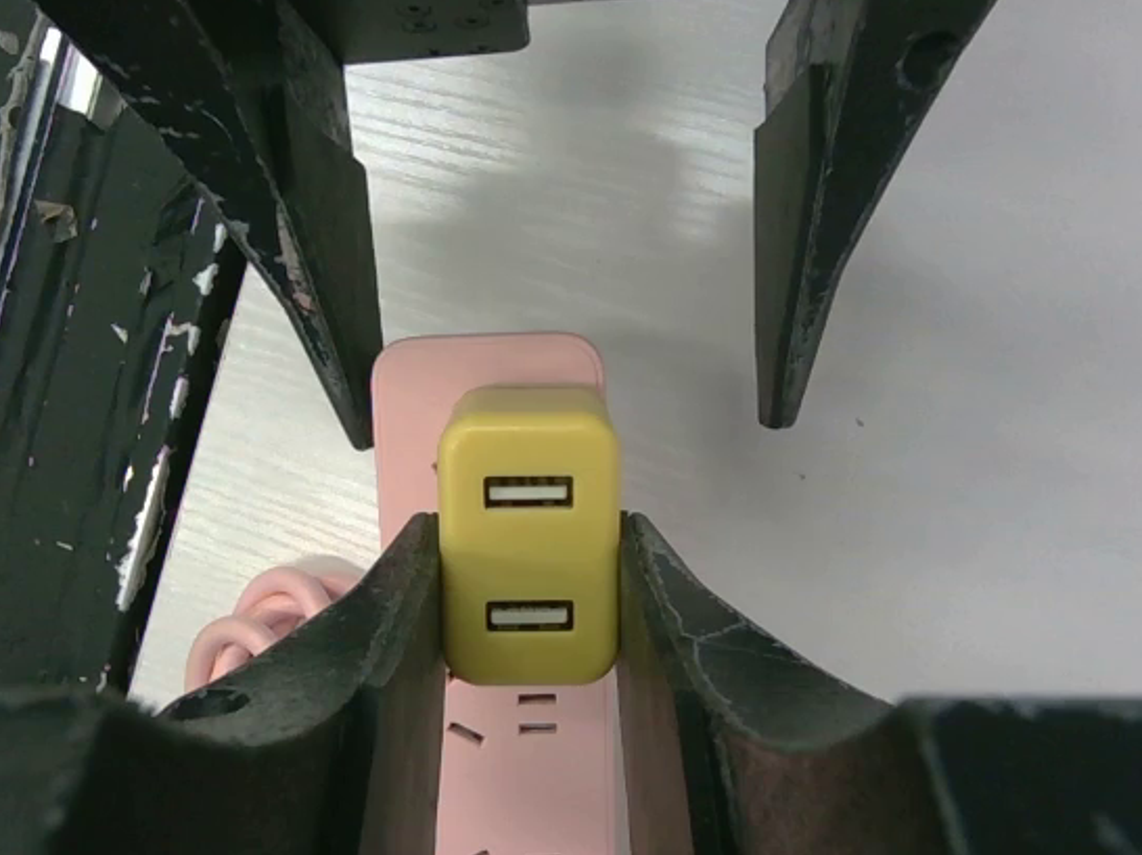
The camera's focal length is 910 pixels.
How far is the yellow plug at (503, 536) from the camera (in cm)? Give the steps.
Physical size ≈ 2.5 cm
Endpoints: (440, 536), (618, 536)
Apparent size = 618 - 440 = 178 px
Depth = focal length * physical size / apparent size = 910 * 2.5 / 178 = 12.8 cm
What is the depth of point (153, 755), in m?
0.04
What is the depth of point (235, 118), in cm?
12.7
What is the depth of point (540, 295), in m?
0.24
